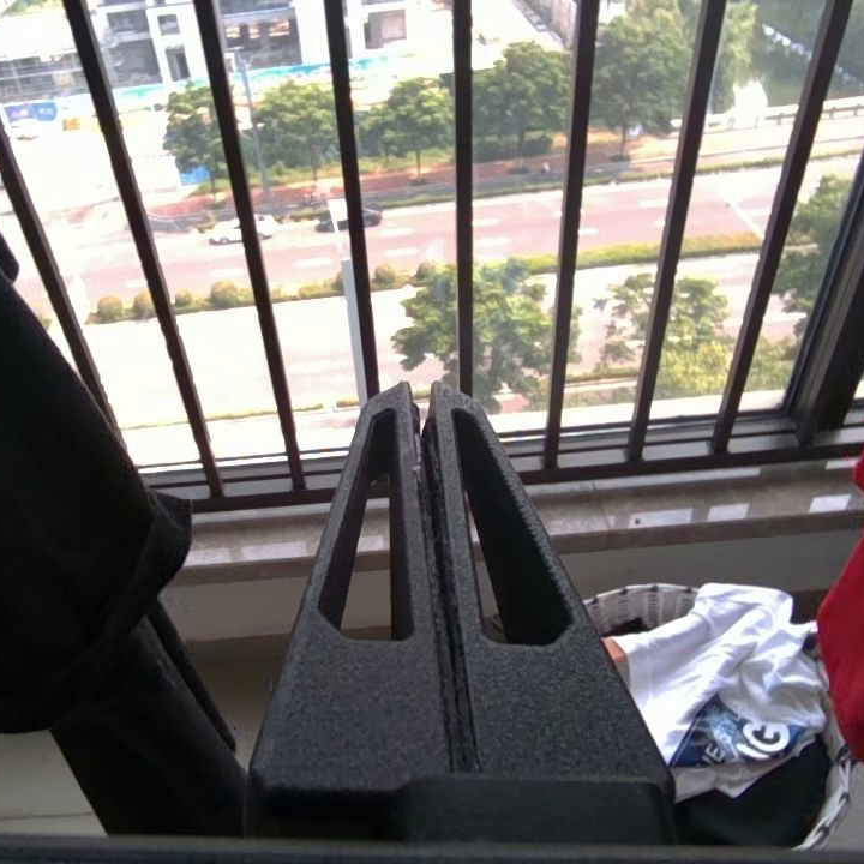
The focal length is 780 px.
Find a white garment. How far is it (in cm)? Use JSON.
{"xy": [725, 685], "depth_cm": 90.7}
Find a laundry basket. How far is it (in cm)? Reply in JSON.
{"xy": [651, 604], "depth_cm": 102.0}
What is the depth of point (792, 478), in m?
1.193
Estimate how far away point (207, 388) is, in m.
1.159
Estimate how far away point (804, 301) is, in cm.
109.2
